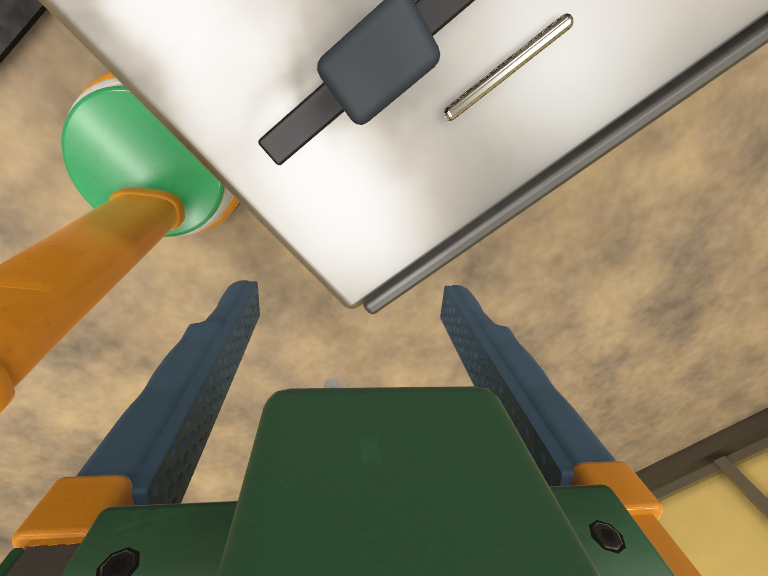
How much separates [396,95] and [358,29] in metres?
0.054

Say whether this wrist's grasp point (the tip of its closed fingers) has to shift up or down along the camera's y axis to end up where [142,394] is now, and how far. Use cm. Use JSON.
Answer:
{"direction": "down", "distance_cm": 2.1}

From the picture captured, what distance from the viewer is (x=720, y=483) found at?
2049 mm

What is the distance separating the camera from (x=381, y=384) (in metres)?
1.614

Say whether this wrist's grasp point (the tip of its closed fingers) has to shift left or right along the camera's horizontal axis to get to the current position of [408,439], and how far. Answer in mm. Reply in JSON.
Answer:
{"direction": "right", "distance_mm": 16}

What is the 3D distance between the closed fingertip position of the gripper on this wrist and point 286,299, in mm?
1228

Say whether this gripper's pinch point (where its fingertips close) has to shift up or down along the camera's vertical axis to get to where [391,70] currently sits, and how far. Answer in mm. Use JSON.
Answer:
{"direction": "up", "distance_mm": 178}

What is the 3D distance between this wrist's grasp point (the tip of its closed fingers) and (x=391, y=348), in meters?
1.376

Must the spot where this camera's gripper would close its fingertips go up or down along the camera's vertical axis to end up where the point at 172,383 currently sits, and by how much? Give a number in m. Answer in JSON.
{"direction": "down", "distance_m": 0.019}

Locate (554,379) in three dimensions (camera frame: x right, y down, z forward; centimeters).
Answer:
(78.7, 42.3, 173.7)

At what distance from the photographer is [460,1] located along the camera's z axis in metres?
0.321

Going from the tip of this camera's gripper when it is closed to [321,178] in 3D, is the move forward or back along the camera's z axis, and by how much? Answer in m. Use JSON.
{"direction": "forward", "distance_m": 0.229}

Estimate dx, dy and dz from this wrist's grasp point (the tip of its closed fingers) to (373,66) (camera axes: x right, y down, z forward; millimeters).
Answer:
(5, -179, 127)

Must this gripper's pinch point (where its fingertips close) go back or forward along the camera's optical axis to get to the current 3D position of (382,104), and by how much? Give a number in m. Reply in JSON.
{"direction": "forward", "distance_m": 0.143}

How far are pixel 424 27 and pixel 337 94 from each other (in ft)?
0.271

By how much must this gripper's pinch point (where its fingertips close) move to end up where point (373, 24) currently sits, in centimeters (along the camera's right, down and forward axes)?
(0.6, -20.3, 11.4)

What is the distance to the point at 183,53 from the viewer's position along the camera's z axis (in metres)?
0.329

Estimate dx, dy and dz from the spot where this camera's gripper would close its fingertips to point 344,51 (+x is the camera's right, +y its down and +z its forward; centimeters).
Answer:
(-1.7, -18.7, 12.0)

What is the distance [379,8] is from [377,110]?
69 mm

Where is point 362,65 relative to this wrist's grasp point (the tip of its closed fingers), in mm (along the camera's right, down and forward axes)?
(-3, -179, 126)
